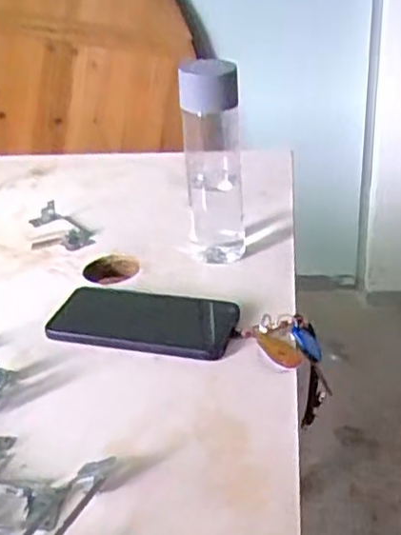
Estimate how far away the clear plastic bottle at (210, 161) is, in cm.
69.9
